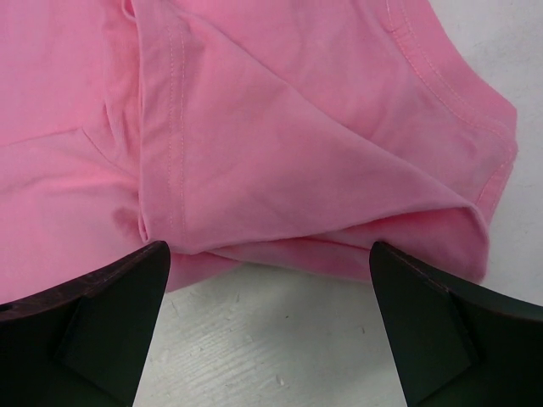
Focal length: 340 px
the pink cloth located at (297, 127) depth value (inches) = 6.5
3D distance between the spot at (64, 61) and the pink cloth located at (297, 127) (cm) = 13.6
